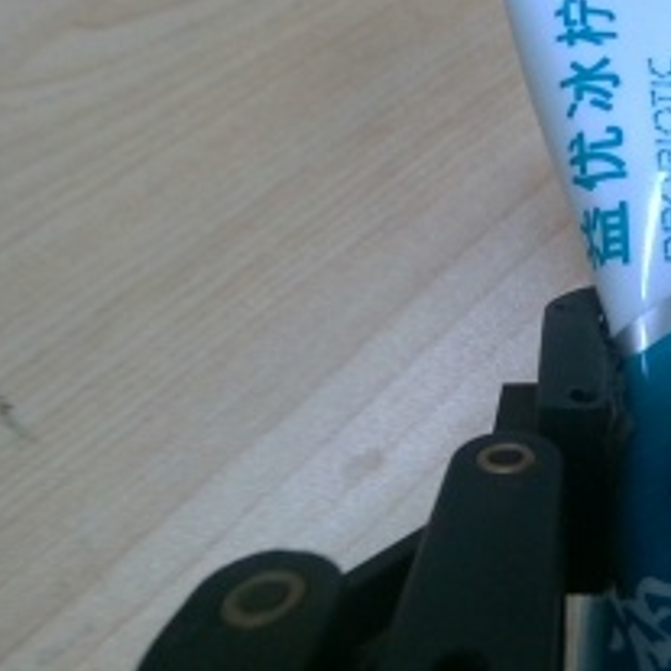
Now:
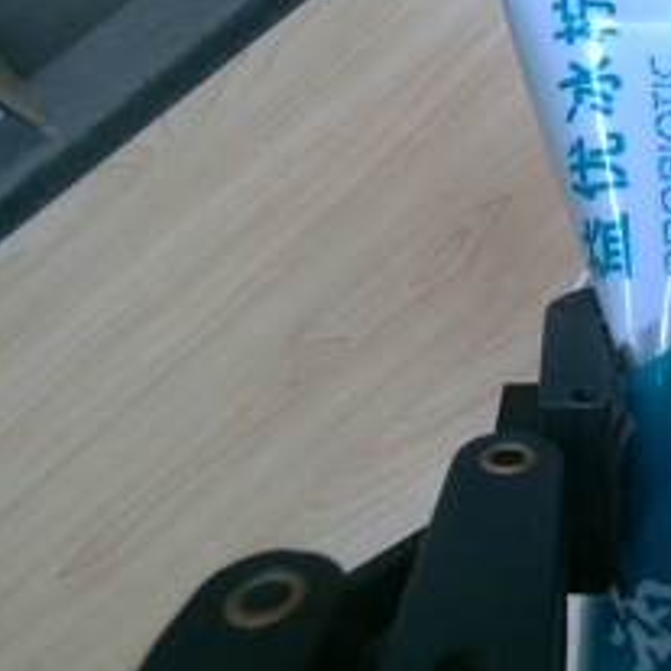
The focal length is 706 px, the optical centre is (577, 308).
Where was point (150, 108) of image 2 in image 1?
out of view
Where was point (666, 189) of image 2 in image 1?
moved
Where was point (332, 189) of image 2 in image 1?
out of view
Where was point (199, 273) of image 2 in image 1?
out of view
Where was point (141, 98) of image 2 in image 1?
out of view
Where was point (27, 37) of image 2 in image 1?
out of view
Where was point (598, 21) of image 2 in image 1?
moved
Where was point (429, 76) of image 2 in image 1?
out of view
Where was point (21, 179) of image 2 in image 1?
out of view
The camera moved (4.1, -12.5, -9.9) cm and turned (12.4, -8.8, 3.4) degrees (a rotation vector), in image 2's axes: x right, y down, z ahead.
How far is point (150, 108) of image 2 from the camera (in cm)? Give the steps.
Same point in image 1: out of view, so can't triangulate
Depth by eye ≈ 126.4 cm
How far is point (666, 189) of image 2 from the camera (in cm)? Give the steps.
Same point in image 1: it moved, so can't triangulate
Depth by eye ≈ 9.0 cm
